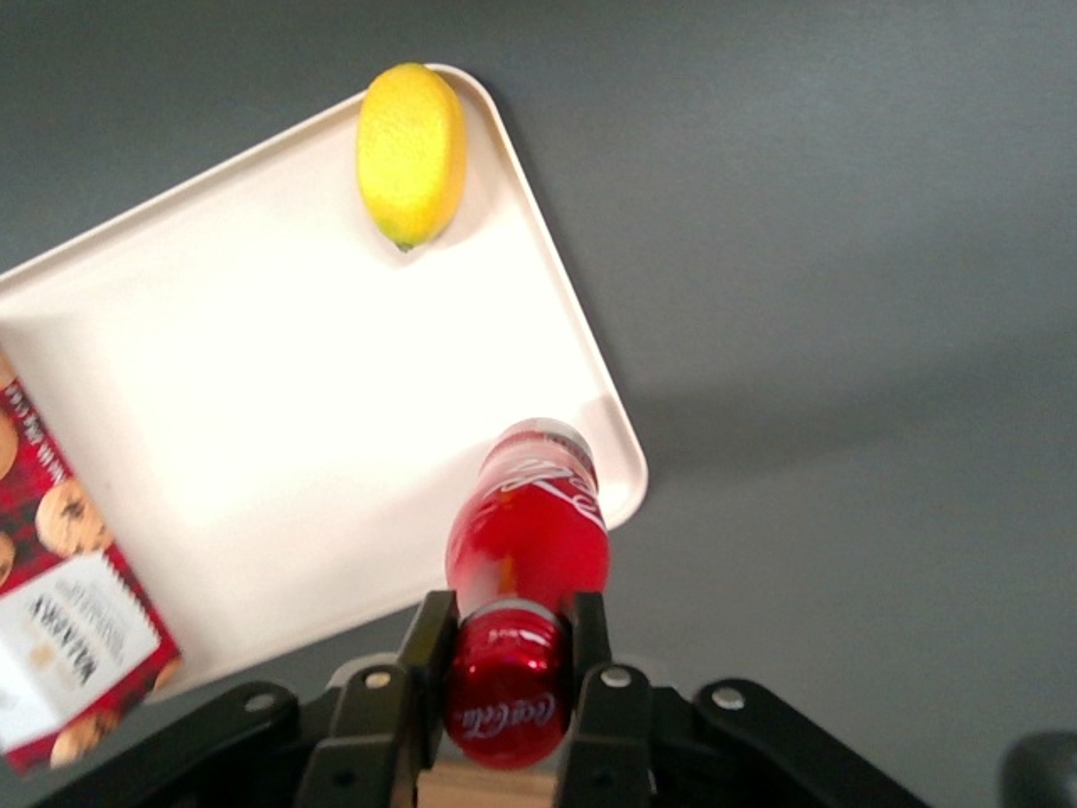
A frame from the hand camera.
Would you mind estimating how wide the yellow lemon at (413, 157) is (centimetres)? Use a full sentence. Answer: A gripper closing on the yellow lemon at (413, 157) needs an opening of about 5.1 centimetres.
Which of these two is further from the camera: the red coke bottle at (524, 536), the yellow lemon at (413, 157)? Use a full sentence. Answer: Of the red coke bottle at (524, 536) and the yellow lemon at (413, 157), the camera is farther from the yellow lemon.
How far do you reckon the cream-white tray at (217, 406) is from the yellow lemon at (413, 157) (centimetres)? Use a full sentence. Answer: The cream-white tray at (217, 406) and the yellow lemon at (413, 157) sit about 18.3 centimetres from each other.
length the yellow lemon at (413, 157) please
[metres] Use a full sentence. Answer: The length of the yellow lemon at (413, 157) is about 0.082 metres.
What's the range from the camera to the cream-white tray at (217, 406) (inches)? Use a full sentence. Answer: The camera is separated from the cream-white tray at (217, 406) by 14.4 inches.
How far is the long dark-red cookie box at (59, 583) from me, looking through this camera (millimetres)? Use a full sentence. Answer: In this image, the depth of the long dark-red cookie box at (59, 583) is roughly 344 millimetres.
